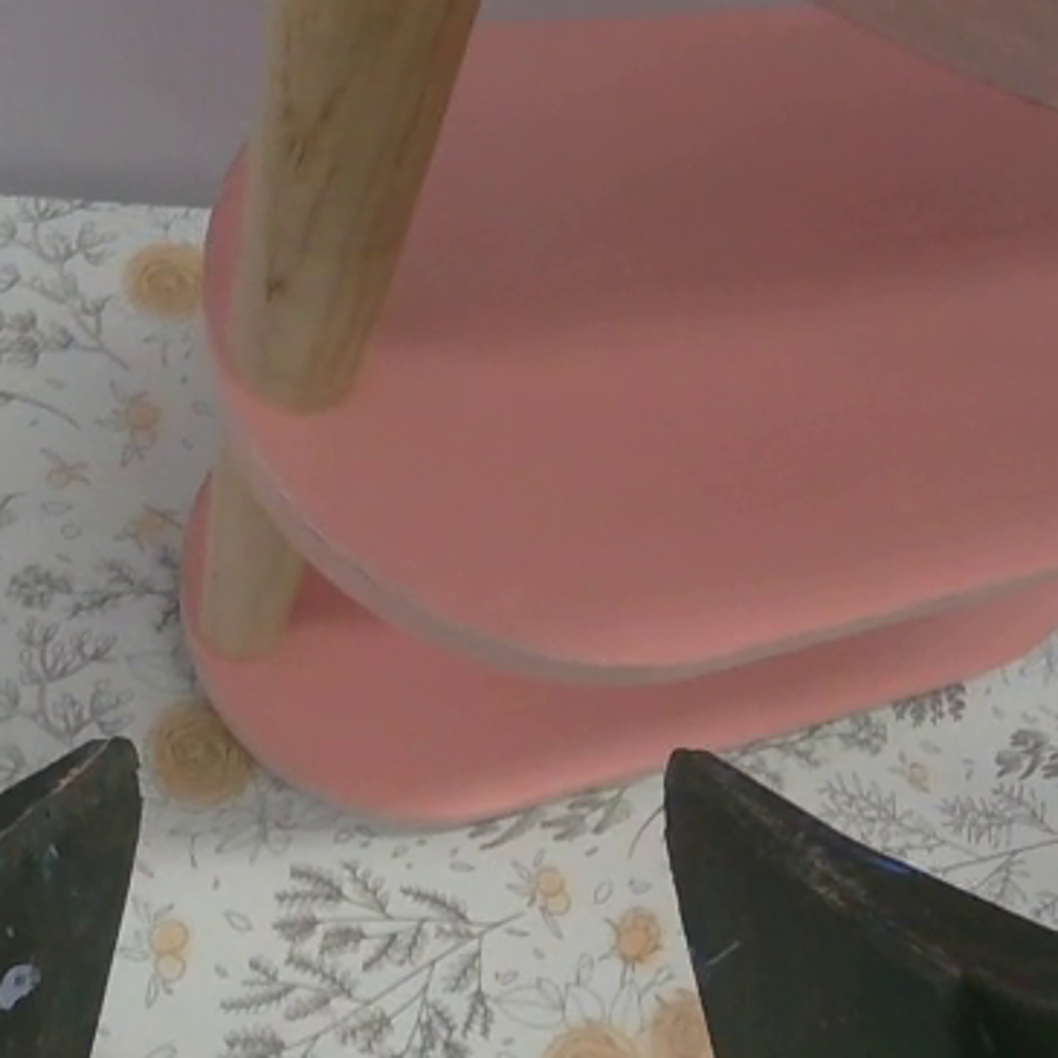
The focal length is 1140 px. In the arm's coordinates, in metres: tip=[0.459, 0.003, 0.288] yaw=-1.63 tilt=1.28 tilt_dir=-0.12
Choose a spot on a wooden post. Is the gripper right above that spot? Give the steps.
Wooden post: at (378, 1)
Going straight down, the gripper lands at: (239, 976)
Gap right in the image ≈ -0.012 m (as if seen from straight overhead; perspective puts the point's pixel right of the landing spot)
Gap up in the image ≈ 0.095 m
Image right, in the arm's axes = (cos(yaw), sin(yaw)) = (cos(-1.63), sin(-1.63)) = (-0.059, -0.998)
Image up, in the arm's axes = (-sin(yaw), cos(yaw)) = (0.998, -0.059)
Move = gap right × image right + gap up × image up = -0.012 × (-0.059, -0.998) + 0.095 × (0.998, -0.059) = (0.096, 0.006) m
New position = tip + move = (0.459, 0.003) + (0.096, 0.006) = (0.555, 0.009) m
Distance to move = √(0.096² + 0.006²) = 0.096 m
Lined up (within 0.02 m)? 0.096 ≥ 0.02, so no
